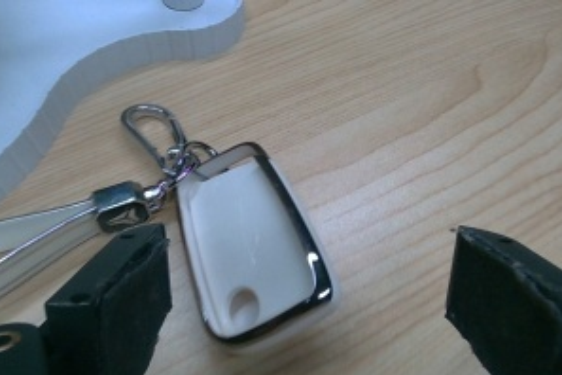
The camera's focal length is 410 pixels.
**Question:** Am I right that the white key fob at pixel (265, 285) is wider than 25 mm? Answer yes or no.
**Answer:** yes

